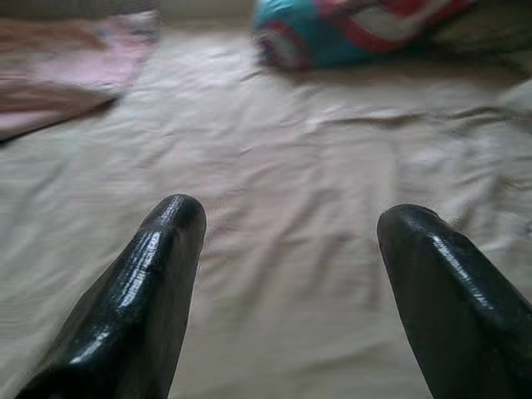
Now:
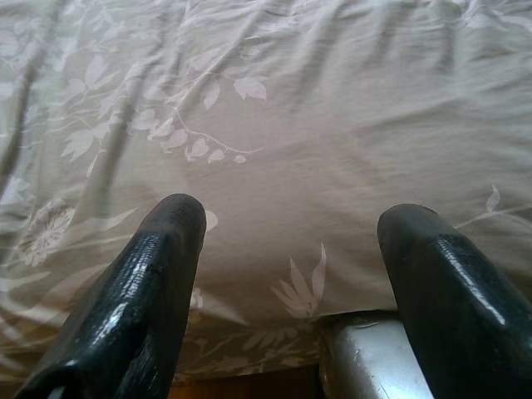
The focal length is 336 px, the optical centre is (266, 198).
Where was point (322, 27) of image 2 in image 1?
[268, 249]
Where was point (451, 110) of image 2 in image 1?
[378, 355]
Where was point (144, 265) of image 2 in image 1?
on the gripper
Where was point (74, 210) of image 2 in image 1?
out of view
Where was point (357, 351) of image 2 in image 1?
out of view
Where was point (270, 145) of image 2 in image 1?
[203, 380]
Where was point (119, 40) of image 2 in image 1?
[79, 235]
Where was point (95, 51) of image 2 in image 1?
[52, 244]
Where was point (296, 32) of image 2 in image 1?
[245, 249]
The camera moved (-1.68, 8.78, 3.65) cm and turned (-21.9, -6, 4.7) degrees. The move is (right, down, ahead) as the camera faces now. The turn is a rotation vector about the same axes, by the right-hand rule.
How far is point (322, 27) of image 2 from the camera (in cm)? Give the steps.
Same point in image 1: (268, 249)
Lens distortion: small
With the camera's turn undone = (268, 249) rotated by (21.9, 6, -4.7) degrees = (303, 117)
Parallax in y = 117 - 27 = 90 px
Pixels from centre = 117 - 198 = -81 px
Depth = (focal length · move down - pixels from centre · move ahead) / parallax = (336 · 8.78 - (-81) · 3.65) / 90 = (2950.08 - (-295.65)) / 90 = 3245.73 / 90 = 36.1 cm
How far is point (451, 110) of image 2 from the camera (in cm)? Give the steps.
Same point in image 1: (378, 355)
Lens distortion: small
With the camera's turn undone = (378, 355) rotated by (21.9, 6, -4.7) degrees = (414, 209)
Parallax in y = 209 - 110 = 99 px
Pixels from centre = 209 - 198 = 11 px
Depth = (focal length · move down - pixels from centre · move ahead) / parallax = (336 · 8.78 - 11 · 3.65) / 99 = (2950.08 - 40.15) / 99 = 2909.93 / 99 = 29.4 cm
